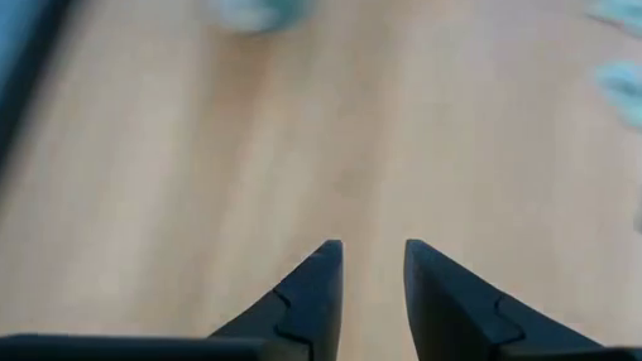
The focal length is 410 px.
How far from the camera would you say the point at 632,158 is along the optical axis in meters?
0.323

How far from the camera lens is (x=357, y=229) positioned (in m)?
0.280

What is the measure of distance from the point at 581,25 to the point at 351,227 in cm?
27.7

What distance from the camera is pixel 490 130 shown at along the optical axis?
31.5 centimetres

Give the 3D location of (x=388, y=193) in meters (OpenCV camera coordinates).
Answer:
(0.048, 0.010, 0.290)

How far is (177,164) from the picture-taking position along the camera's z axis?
27.8 centimetres

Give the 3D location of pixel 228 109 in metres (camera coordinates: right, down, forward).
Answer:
(-0.066, -0.051, 0.294)

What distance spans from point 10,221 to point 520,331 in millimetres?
298

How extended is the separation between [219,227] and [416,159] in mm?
148

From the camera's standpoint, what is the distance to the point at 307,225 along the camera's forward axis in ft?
0.906

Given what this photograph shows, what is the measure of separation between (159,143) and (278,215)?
0.096 meters

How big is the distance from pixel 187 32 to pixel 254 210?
146 millimetres

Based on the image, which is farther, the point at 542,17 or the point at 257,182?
the point at 542,17

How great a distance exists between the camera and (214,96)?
0.296 meters

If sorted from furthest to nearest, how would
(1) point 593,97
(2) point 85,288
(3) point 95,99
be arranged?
(1) point 593,97
(3) point 95,99
(2) point 85,288

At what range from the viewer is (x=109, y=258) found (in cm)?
25.6

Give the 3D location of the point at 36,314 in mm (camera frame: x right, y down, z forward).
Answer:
(-171, 81, 242)

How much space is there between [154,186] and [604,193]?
1.088 ft

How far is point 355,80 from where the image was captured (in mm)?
314

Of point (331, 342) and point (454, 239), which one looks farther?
point (454, 239)

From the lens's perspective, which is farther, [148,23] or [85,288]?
[148,23]

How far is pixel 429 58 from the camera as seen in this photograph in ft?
1.074

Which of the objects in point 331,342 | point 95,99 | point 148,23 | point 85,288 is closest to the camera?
point 331,342
